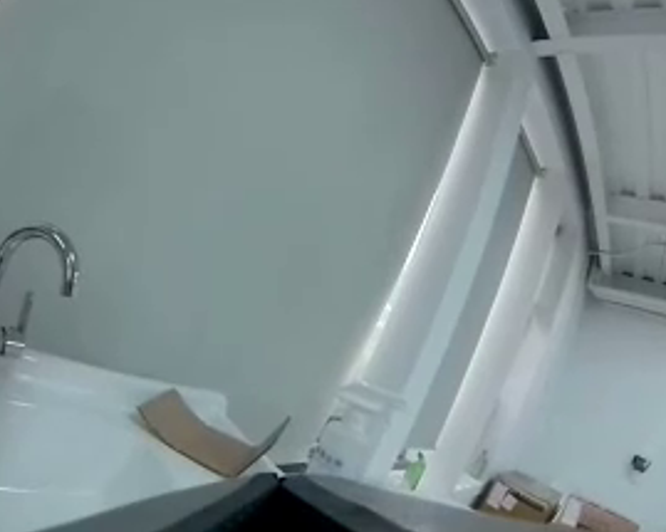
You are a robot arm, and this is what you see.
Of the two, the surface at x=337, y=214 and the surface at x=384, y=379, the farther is the surface at x=384, y=379.
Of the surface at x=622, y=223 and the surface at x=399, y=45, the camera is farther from the surface at x=622, y=223.
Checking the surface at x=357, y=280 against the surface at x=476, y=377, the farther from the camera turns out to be the surface at x=476, y=377.
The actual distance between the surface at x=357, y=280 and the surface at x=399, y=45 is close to 0.9 m.
